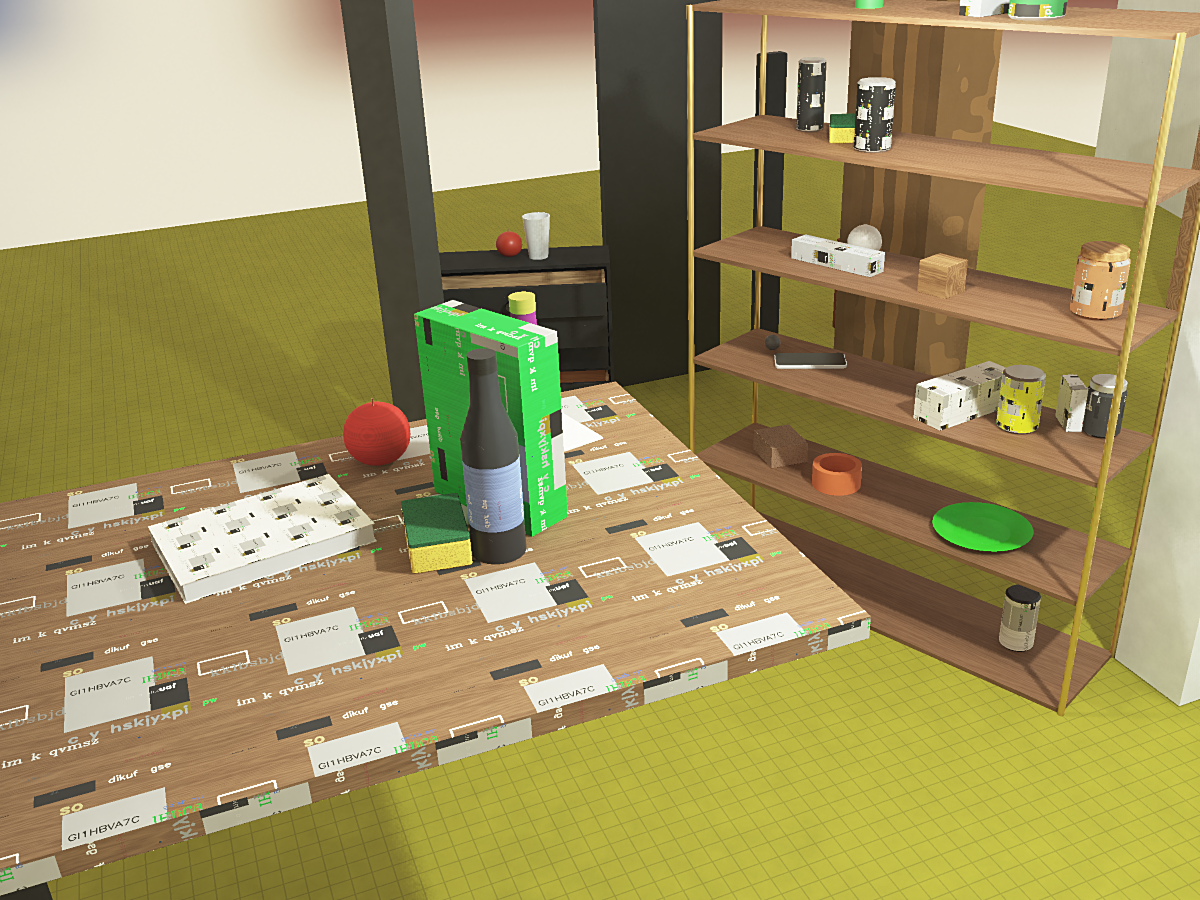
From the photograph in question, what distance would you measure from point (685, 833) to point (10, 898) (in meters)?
1.005

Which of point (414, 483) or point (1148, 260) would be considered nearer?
point (414, 483)

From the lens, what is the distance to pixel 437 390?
51.66 inches

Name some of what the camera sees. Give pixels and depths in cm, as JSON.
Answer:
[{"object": "sponge", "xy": [436, 533], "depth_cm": 123.0}, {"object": "bottle", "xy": [491, 467], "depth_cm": 118.9}]

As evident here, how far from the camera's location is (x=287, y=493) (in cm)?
135.4

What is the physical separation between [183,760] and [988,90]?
8.655 feet

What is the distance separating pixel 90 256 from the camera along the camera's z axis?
508.8cm

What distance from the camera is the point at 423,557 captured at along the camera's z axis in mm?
1223

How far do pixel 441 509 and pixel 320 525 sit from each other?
13.7 cm

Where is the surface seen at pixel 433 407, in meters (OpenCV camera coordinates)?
(-0.191, -0.049, 1.330)

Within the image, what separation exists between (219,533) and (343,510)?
13.6 cm

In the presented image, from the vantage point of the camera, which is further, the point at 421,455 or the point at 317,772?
the point at 421,455

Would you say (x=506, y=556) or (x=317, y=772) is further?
(x=506, y=556)

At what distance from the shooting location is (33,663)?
1.115 metres

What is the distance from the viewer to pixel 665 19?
124.25 inches

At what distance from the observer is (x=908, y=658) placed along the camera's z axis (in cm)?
232.1

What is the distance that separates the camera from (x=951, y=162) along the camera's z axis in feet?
6.526

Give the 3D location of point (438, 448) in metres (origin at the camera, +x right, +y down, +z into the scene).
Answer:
(-0.189, -0.002, 1.353)
